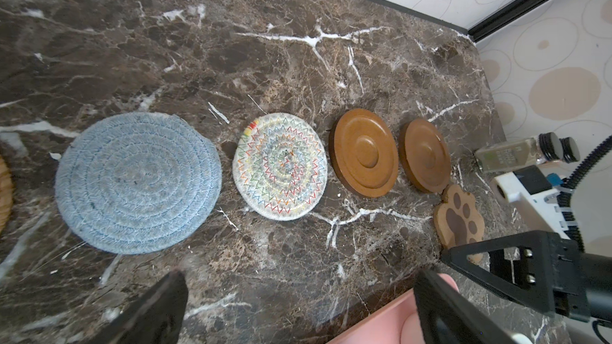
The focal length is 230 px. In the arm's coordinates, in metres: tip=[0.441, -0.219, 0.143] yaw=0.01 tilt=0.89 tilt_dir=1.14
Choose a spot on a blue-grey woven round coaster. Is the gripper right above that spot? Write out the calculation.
Blue-grey woven round coaster: at (138, 186)
Where the gripper would land: (229, 258)
Offset right in the picture ~ -0.075 m
Offset up in the picture ~ 0.053 m
Picture right, in the arm's axes = (cos(yaw), sin(yaw)) = (cos(0.01), sin(0.01)) = (1.000, 0.010)
Picture up, in the arm's axes = (-sin(yaw), cos(yaw)) = (-0.010, 1.000)
Move = offset right * picture right + offset up * picture up = -0.075 * (1.000, 0.010) + 0.053 * (-0.010, 1.000) = (-0.076, 0.052) m
Target = tip + move = (0.441, -0.219) + (-0.076, 0.052) = (0.365, -0.167) m
Length of the move = sqrt((-0.076)**2 + 0.052**2) = 0.092 m
Lined up (within 0.02 m)? 0.092 >= 0.02, so no
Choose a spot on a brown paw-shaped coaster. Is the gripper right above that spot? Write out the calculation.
Brown paw-shaped coaster: at (457, 217)
Where the gripper would land: (229, 258)
Offset right in the picture ~ 0.336 m
Offset up in the picture ~ 0.040 m
Picture right, in the arm's axes = (cos(yaw), sin(yaw)) = (cos(0.01), sin(0.01)) = (1.000, 0.010)
Picture up, in the arm's axes = (-sin(yaw), cos(yaw)) = (-0.010, 1.000)
Move = offset right * picture right + offset up * picture up = 0.336 * (1.000, 0.010) + 0.040 * (-0.010, 1.000) = (0.336, 0.043) m
Target = tip + move = (0.441, -0.219) + (0.336, 0.043) = (0.777, -0.176) m
Length of the move = sqrt(0.336**2 + 0.043**2) = 0.339 m
Lined up (within 0.02 m)? 0.339 >= 0.02, so no
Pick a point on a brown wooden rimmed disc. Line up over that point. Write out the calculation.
Brown wooden rimmed disc: at (363, 146)
Where the gripper would land: (229, 258)
Offset right in the picture ~ 0.157 m
Offset up in the picture ~ 0.120 m
Picture right, in the arm's axes = (cos(yaw), sin(yaw)) = (cos(0.01), sin(0.01)) = (1.000, 0.010)
Picture up, in the arm's axes = (-sin(yaw), cos(yaw)) = (-0.010, 1.000)
Move = offset right * picture right + offset up * picture up = 0.157 * (1.000, 0.010) + 0.120 * (-0.010, 1.000) = (0.156, 0.122) m
Target = tip + move = (0.441, -0.219) + (0.156, 0.122) = (0.597, -0.097) m
Length of the move = sqrt(0.156**2 + 0.122**2) = 0.198 m
Lined up before the move (within 0.02 m)? 0.198 >= 0.02, so no
